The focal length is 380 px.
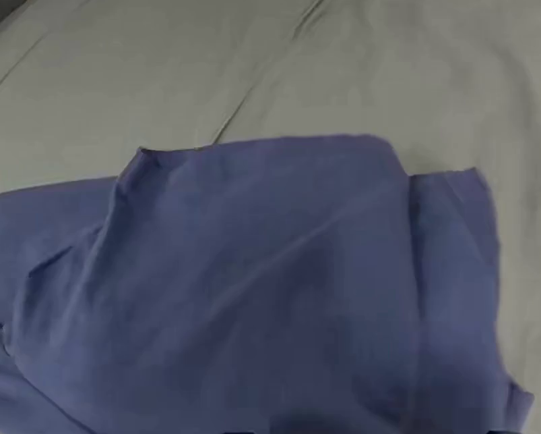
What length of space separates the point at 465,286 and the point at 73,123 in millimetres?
348

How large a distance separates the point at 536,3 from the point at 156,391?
1.565 ft

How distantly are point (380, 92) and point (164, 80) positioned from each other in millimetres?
186

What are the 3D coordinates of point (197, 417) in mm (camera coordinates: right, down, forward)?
(-42, 99, 177)

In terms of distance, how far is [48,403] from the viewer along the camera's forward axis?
17.4 cm

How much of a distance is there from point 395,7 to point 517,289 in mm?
287

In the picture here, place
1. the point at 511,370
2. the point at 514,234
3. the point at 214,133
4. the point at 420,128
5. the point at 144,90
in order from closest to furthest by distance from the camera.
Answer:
the point at 511,370 < the point at 514,234 < the point at 420,128 < the point at 214,133 < the point at 144,90

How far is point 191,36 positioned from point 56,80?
18.3 centimetres

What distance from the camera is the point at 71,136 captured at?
32.0 cm

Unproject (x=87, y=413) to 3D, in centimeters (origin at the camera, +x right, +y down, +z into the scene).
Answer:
(-11.0, 10.3, 18.6)

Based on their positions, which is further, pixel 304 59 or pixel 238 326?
pixel 304 59

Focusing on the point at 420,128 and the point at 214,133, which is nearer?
the point at 420,128

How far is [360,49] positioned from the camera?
284 millimetres

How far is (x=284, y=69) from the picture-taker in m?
0.286

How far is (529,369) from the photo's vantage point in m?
0.133

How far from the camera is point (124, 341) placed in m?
0.212

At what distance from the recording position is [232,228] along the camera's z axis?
0.231m

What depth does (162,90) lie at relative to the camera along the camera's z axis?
31.4cm

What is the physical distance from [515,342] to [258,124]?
20.2 centimetres

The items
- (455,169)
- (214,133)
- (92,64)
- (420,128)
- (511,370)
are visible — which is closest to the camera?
(511,370)

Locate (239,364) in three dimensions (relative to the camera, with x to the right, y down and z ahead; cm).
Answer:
(-1.8, 7.4, 18.8)

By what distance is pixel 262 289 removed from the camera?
20.5 cm

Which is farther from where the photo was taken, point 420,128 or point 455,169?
point 420,128
